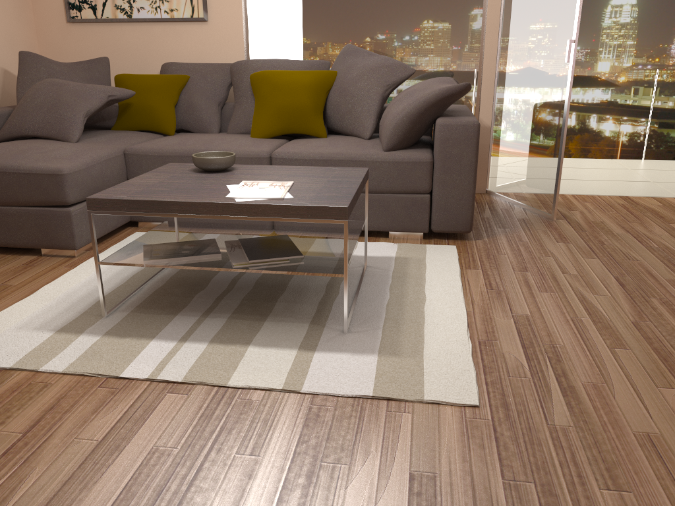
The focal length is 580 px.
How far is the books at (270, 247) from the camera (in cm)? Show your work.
Opposite edges: (238, 240), (302, 256)
True size ≈ 30.5 cm
Apparent size = √((302 − 238)² + (256 − 240)²) = 66 px
Depth = focal length × true size ÷ apparent size = 580 × 30.5 ÷ 66 = 268.0 cm
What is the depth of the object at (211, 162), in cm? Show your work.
Opposite edges: (192, 161), (235, 161)
True size ≈ 22.3 cm
Apparent size = 235 − 192 = 43 px
Depth = focal length × true size ÷ apparent size = 580 × 22.3 ÷ 43 = 300.8 cm
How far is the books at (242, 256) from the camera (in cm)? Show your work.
Opposite edges: (229, 261), (288, 256)
True size ≈ 27.1 cm
Apparent size = √((288 − 229)² + (261 − 256)²) = 59 px
Depth = focal length × true size ÷ apparent size = 580 × 27.1 ÷ 59 = 266.4 cm
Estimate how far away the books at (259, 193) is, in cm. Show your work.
Opposite edges: (225, 196), (290, 194)
True size ≈ 28.3 cm
Apparent size = √((290 − 225)² + (196 − 194)²) = 65 px
Depth = focal length × true size ÷ apparent size = 580 × 28.3 ÷ 65 = 252.5 cm
